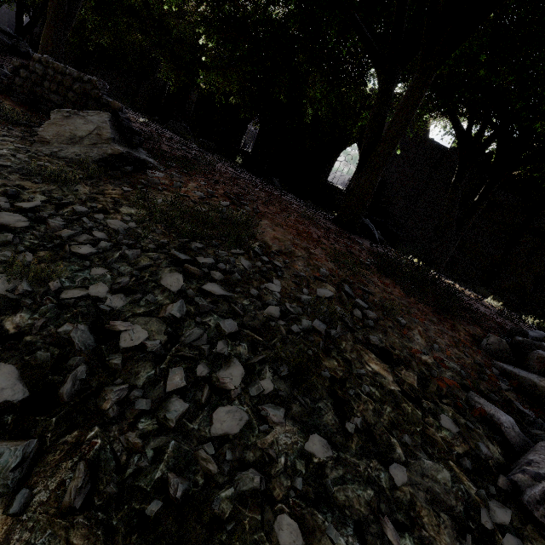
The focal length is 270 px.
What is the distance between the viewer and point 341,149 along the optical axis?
17359mm

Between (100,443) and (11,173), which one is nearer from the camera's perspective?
(100,443)

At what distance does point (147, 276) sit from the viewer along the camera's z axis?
87.2 inches

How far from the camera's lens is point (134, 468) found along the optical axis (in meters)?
1.17

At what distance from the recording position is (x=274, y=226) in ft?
13.2

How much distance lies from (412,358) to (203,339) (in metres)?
1.93

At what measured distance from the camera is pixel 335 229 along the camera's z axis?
5.21 metres

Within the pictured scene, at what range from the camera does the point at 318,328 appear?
2.37 m

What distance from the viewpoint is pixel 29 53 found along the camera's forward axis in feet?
33.8

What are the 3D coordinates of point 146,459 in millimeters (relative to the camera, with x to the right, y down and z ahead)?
(-555, 827, 1205)

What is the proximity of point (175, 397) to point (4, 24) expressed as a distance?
47207 millimetres

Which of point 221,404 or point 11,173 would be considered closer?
point 221,404

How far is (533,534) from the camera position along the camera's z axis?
1544mm

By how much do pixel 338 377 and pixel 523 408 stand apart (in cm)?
190

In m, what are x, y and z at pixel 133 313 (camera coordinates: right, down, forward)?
(-0.95, 0.28, 1.86)

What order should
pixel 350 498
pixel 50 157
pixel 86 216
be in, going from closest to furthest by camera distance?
pixel 350 498 → pixel 86 216 → pixel 50 157

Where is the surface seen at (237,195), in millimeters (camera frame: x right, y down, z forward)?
(-595, -1297, 4586)

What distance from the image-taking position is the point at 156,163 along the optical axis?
14.8 feet

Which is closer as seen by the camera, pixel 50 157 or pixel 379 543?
pixel 379 543

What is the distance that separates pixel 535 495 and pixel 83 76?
729 centimetres

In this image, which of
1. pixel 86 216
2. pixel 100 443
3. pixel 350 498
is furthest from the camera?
pixel 86 216

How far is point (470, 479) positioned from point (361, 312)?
4.98 feet

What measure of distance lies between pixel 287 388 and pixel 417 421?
1.00 m
